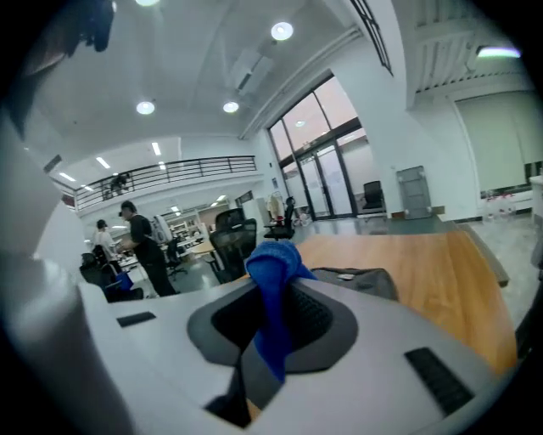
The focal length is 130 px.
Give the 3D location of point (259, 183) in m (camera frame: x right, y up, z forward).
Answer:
(-0.681, 1.544, 6.652)

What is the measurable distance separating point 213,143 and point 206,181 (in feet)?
6.672

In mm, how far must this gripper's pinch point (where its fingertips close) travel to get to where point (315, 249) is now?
749

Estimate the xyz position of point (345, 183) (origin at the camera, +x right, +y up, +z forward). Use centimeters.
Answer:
(225.8, 89.7, 357.5)

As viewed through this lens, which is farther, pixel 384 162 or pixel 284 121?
pixel 284 121

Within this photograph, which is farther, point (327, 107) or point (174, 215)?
point (174, 215)

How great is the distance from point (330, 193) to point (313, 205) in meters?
0.876

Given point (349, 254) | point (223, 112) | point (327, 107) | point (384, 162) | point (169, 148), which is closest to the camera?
point (349, 254)

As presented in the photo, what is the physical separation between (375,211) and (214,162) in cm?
618.3

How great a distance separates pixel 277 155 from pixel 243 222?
5.121m

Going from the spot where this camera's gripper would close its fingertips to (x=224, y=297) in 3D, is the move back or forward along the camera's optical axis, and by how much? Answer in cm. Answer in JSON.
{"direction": "back", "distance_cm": 3.4}

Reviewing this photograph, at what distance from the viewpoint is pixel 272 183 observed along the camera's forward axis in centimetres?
576.1

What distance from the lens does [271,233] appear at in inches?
102.59

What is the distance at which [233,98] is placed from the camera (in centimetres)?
426.2

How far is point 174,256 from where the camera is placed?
276.0 centimetres

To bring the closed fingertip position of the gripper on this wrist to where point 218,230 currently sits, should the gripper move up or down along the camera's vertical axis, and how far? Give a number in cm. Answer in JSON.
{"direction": "down", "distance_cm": 10.6}

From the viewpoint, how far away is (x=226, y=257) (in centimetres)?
118.7

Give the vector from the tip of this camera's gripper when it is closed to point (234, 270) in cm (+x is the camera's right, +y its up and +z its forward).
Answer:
(-38.1, -54.1, 112.8)

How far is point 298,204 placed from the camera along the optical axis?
5401mm

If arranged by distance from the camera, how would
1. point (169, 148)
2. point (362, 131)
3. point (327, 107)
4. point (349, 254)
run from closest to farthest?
point (349, 254) < point (362, 131) < point (327, 107) < point (169, 148)

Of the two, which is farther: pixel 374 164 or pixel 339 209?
pixel 339 209

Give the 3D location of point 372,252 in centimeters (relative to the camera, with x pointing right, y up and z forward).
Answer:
(47.8, -19.0, 51.0)

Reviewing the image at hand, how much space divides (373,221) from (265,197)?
4791 millimetres

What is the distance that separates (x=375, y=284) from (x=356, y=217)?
411.1 centimetres

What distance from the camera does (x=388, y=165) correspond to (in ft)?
7.574

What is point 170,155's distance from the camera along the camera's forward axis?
4.267 m

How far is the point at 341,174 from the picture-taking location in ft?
11.916
